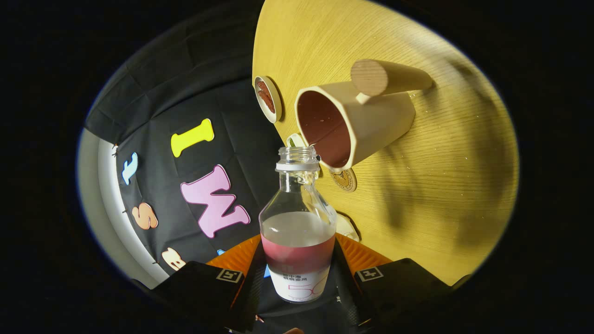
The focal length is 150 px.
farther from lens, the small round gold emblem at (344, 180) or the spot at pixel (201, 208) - the spot at pixel (201, 208)
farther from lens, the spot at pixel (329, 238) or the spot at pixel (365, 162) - the spot at pixel (365, 162)
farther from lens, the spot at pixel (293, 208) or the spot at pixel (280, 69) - the spot at pixel (280, 69)
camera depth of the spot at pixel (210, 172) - 64 cm
